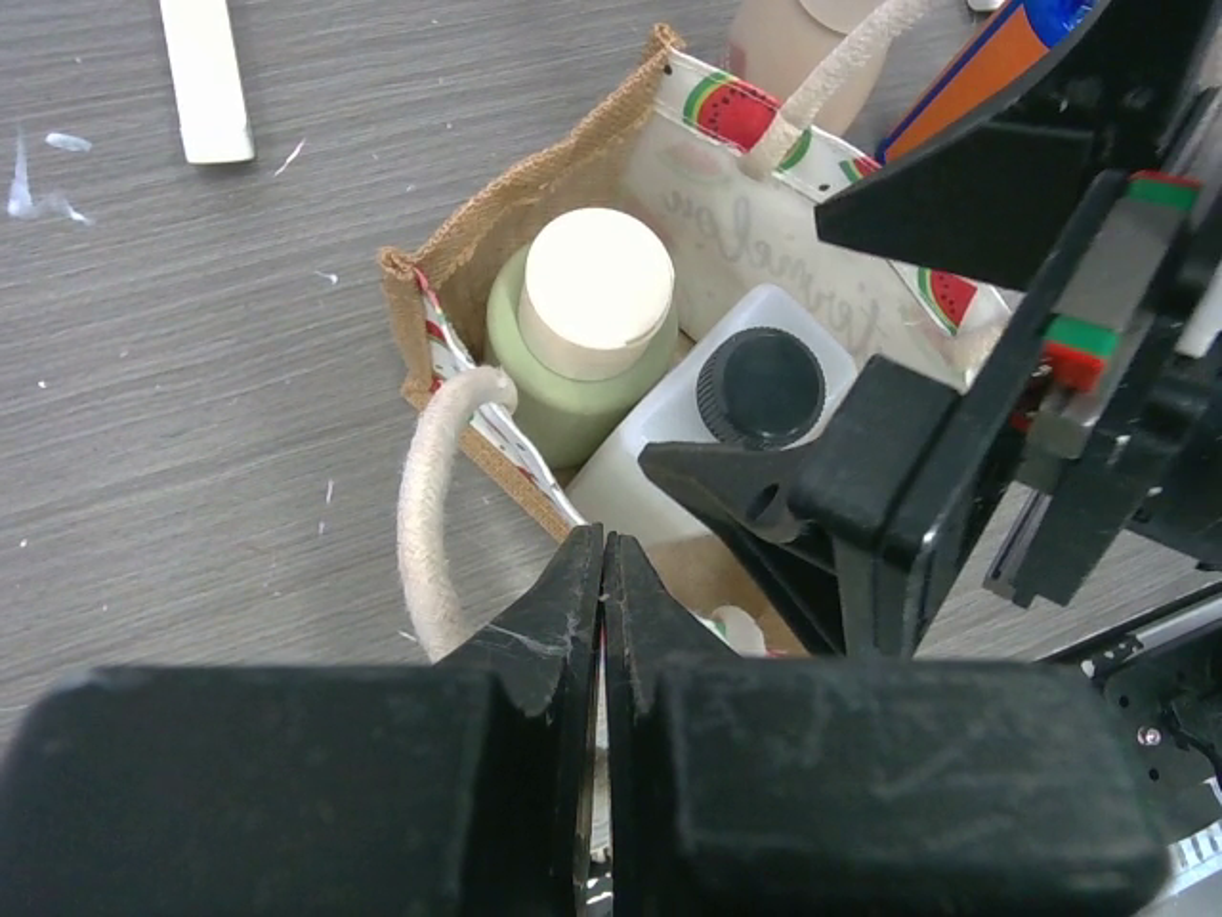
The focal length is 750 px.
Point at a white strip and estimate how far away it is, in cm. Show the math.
Pixel: (214, 123)
Edges: (175, 85), (239, 74)
Size in pixels = sqrt((239 - 175)**2 + (85 - 74)**2) = 65 px
Actual size ~ 2.9 cm
Depth = focal length * actual size / size in pixels = 750 * 2.9 / 65 = 33.5 cm
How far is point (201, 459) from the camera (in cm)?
34.7
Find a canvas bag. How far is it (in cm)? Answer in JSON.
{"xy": [652, 153], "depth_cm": 30.2}
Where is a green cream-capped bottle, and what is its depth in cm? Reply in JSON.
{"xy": [583, 323], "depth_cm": 22.8}
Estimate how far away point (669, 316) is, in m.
0.25
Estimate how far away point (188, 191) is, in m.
0.37
